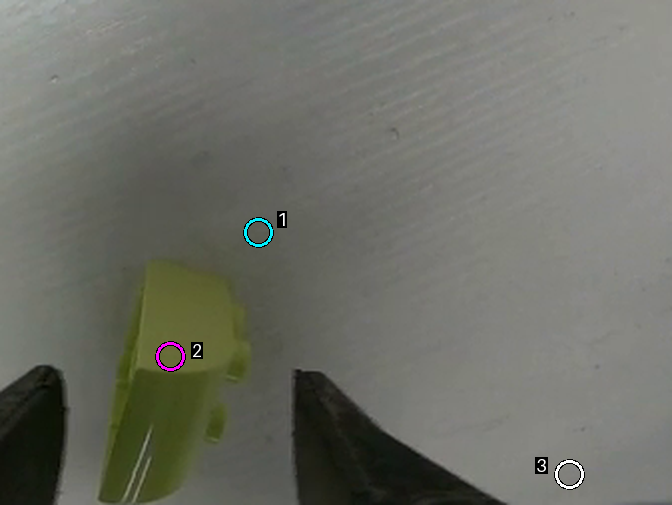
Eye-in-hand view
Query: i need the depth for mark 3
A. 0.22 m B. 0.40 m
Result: A
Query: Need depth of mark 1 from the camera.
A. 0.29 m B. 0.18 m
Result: B
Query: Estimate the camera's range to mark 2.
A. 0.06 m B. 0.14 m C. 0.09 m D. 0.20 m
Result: B
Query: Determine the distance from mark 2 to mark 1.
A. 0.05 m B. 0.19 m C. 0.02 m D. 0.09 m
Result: A
